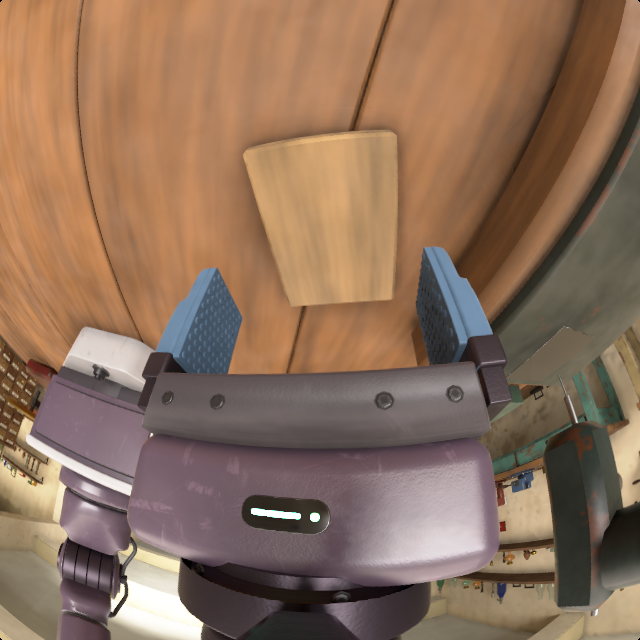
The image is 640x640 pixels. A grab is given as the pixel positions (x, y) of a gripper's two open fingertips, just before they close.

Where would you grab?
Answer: [[263, 236], [403, 222]]

